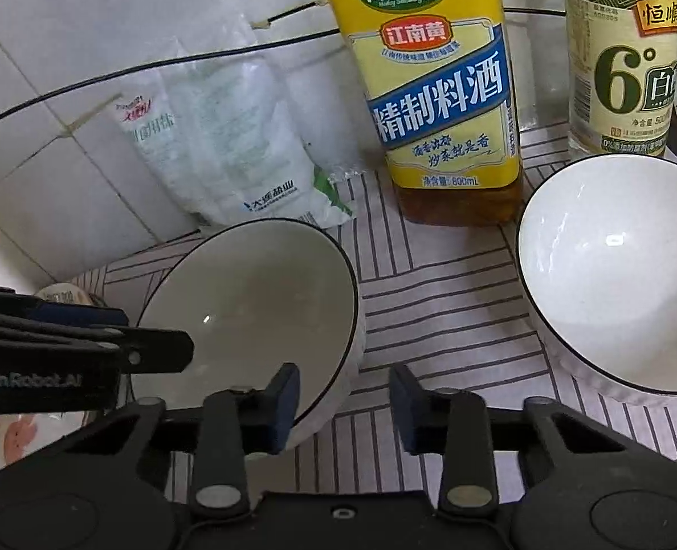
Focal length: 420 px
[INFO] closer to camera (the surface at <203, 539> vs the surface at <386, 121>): The surface at <203, 539>.
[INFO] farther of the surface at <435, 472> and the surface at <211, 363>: The surface at <211, 363>.
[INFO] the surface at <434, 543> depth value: 48 mm.
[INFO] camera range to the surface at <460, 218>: 244 mm.
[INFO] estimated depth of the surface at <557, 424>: 78 mm.
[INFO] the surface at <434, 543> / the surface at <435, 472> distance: 140 mm.
